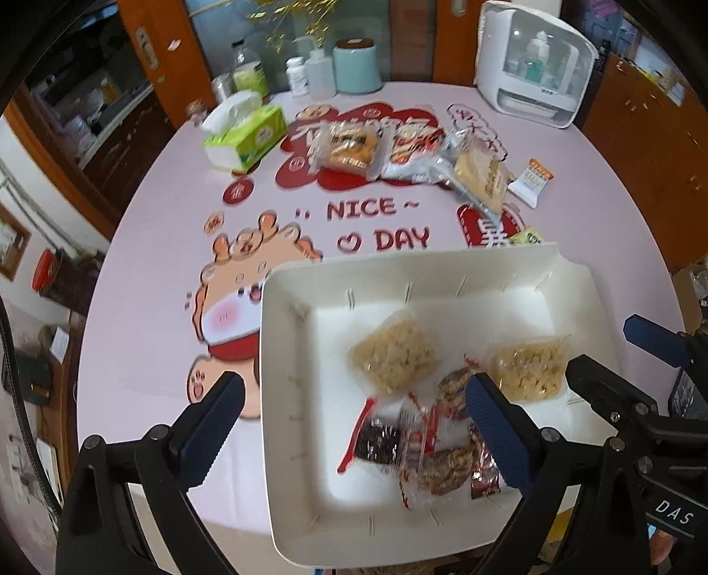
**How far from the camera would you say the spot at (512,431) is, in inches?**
2.6 inches

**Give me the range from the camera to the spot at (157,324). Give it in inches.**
12.1 inches

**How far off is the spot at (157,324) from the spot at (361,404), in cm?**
29.0 centimeters

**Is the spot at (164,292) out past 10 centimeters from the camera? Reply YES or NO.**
YES

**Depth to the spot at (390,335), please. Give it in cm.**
25.4 centimeters

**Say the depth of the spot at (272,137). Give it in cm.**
43.2 centimeters

